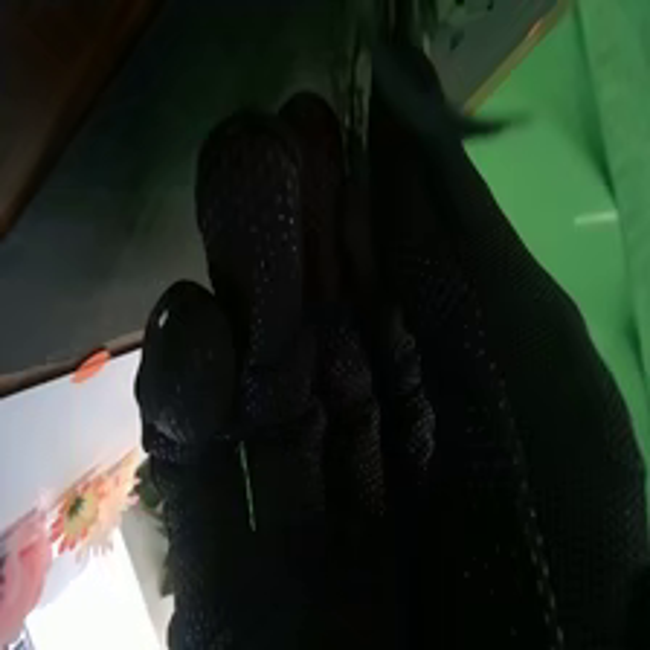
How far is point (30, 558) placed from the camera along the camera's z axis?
0.21 m

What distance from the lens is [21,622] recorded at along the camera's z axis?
0.20m

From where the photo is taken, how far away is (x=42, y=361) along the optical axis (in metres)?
0.11

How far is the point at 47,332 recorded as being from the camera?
9.9cm

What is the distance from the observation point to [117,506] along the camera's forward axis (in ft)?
1.04
